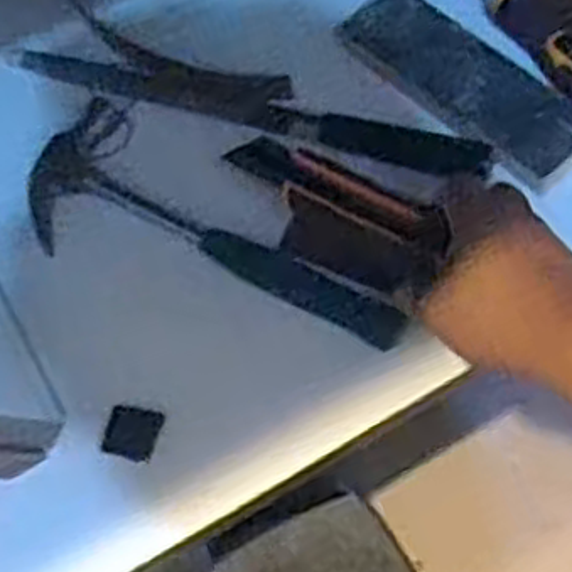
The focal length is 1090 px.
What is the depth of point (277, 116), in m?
0.684
